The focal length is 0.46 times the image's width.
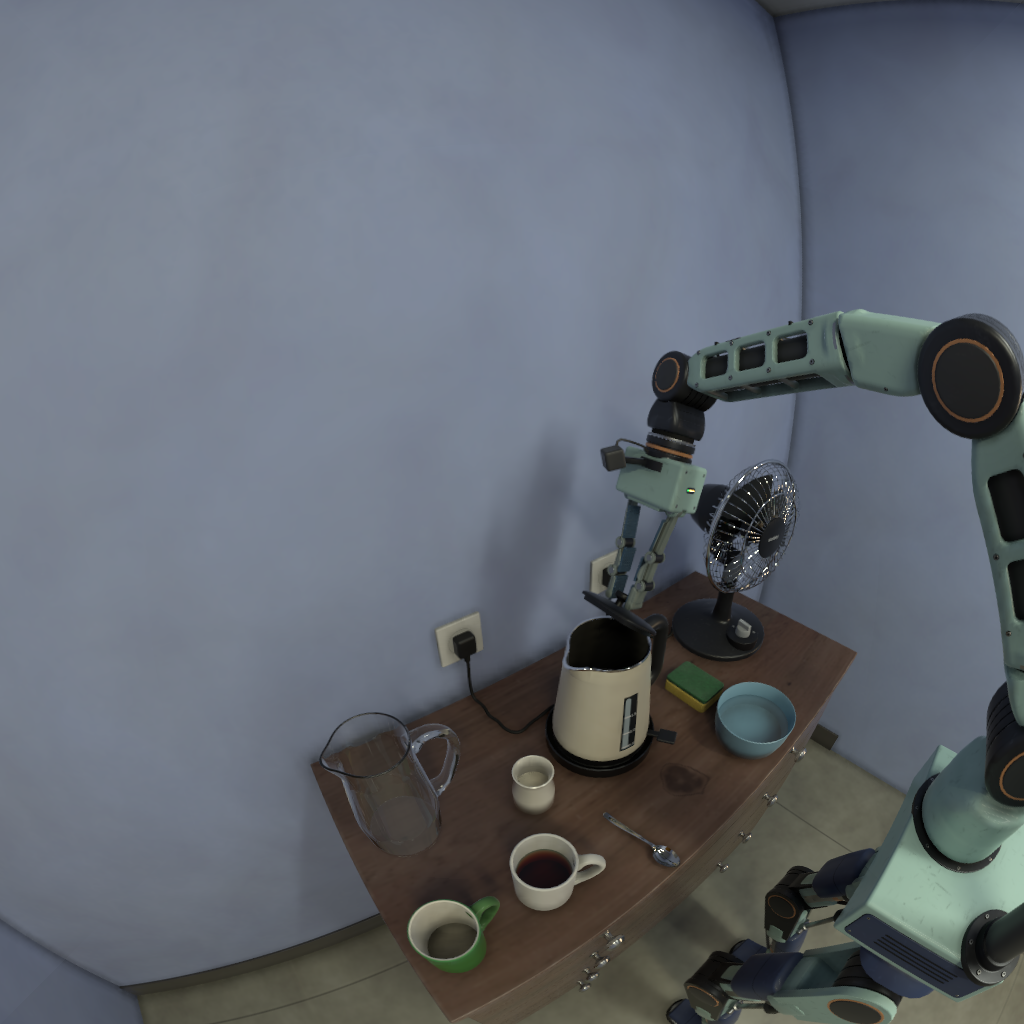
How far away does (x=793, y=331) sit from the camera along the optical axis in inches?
14.31

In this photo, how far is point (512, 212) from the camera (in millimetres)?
576

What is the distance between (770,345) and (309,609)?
646 mm

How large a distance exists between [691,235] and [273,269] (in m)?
0.783

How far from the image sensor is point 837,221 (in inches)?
37.20

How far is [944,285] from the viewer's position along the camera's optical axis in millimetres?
755

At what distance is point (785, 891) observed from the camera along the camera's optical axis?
62.1 centimetres

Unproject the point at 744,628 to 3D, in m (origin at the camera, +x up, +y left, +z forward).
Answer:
(-0.236, -0.471, 0.850)

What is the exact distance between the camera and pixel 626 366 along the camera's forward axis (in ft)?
2.619

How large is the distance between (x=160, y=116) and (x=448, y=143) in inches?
14.70

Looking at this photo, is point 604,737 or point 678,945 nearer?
point 604,737

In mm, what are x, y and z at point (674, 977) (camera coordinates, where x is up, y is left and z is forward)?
(-1269, -443, 769)

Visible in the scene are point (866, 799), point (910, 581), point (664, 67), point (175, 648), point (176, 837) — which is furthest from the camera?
point (866, 799)

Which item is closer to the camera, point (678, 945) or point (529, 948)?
point (529, 948)

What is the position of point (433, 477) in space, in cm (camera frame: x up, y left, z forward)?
(4.8, 11.0, 65.2)

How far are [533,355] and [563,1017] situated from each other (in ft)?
5.103

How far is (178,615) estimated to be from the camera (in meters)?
0.489

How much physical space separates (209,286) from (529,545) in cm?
62.1

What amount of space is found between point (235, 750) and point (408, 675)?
323 millimetres

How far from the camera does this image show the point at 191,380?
426 millimetres

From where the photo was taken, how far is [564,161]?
587 mm

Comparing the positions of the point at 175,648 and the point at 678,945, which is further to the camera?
the point at 678,945

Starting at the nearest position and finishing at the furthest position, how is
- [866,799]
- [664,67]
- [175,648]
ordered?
[175,648] < [664,67] < [866,799]
